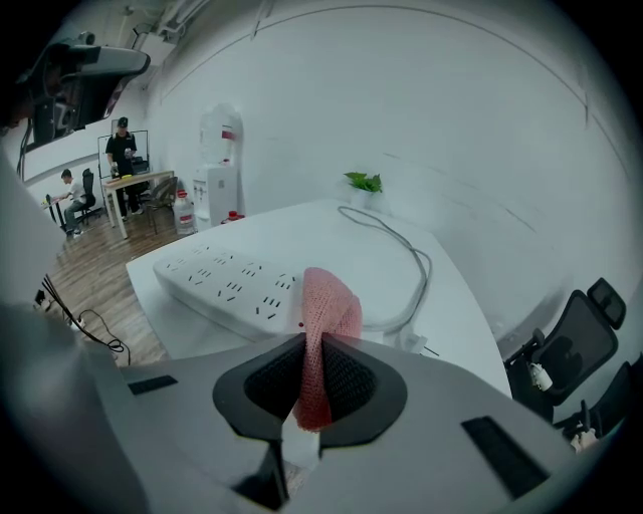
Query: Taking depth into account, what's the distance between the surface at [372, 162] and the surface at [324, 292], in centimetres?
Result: Around 85.2 centimetres, point to point.
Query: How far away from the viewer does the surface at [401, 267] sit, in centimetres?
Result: 31.2 centimetres from the camera.
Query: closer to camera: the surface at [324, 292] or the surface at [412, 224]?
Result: Going with the surface at [324, 292].
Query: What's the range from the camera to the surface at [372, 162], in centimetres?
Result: Estimated at 71.4 centimetres.
